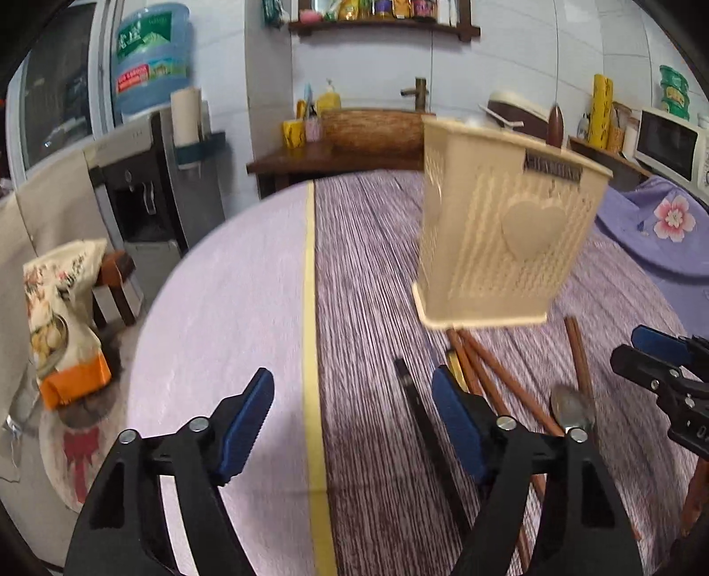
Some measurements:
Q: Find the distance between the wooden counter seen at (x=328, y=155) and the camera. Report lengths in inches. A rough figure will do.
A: approx. 29 in
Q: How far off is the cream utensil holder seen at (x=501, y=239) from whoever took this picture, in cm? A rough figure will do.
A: approx. 16 cm
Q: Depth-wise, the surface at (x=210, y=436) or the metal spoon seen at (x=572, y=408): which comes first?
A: the surface at (x=210, y=436)
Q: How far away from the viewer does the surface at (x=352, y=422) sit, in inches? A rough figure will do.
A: approx. 6 in
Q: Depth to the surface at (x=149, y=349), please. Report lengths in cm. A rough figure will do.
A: approx. 19 cm
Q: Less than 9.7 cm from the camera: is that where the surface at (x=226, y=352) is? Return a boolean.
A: false
